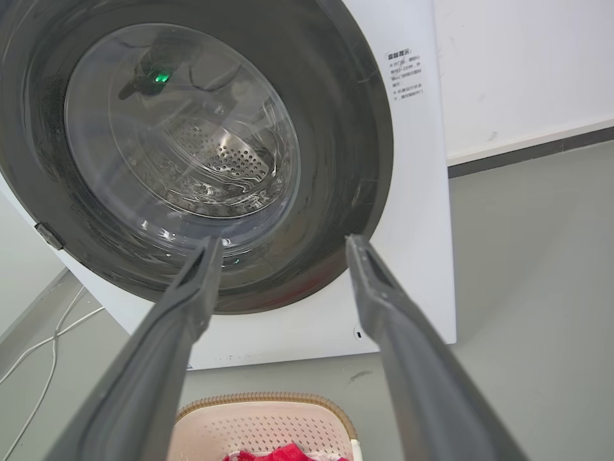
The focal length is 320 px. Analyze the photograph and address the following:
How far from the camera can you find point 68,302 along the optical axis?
1.183 meters

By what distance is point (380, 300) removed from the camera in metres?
0.088

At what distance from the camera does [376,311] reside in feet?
0.291

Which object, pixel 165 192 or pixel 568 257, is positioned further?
pixel 568 257

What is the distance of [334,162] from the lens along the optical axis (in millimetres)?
356

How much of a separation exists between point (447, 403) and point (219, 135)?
0.421m

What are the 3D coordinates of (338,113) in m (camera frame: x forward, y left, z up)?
(0.321, -0.031, 0.118)

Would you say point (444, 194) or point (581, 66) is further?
point (581, 66)

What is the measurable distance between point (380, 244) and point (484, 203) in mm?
595

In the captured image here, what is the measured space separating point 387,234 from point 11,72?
1.610 feet

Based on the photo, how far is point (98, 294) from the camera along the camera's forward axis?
0.554 meters

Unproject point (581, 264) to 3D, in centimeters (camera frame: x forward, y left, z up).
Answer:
(66.4, -55.0, -6.7)

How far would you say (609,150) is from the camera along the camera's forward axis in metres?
0.916

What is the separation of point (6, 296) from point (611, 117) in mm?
1995

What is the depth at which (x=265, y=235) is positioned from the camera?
1.475 feet

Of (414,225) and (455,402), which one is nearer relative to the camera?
(455,402)

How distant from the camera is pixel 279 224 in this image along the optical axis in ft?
1.430
